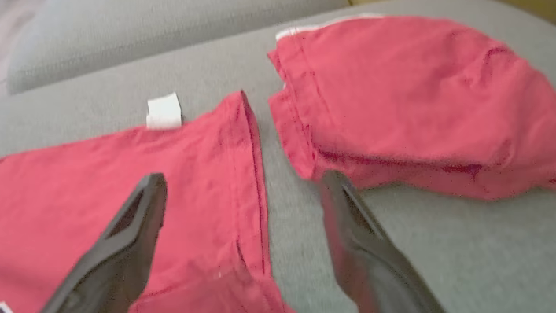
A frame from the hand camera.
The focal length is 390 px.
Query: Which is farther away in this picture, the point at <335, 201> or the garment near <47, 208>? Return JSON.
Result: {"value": "garment near <47, 208>"}
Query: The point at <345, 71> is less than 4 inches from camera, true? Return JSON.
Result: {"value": false}
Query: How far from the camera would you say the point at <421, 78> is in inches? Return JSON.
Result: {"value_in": 10.0}
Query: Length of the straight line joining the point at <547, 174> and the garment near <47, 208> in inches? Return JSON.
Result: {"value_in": 11.2}
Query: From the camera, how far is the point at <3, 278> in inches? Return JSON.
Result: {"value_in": 7.9}
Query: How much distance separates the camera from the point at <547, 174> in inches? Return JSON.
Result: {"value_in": 8.2}
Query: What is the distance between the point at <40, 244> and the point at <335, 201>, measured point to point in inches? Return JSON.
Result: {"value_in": 7.7}
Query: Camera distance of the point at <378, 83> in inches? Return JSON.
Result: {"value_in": 9.7}
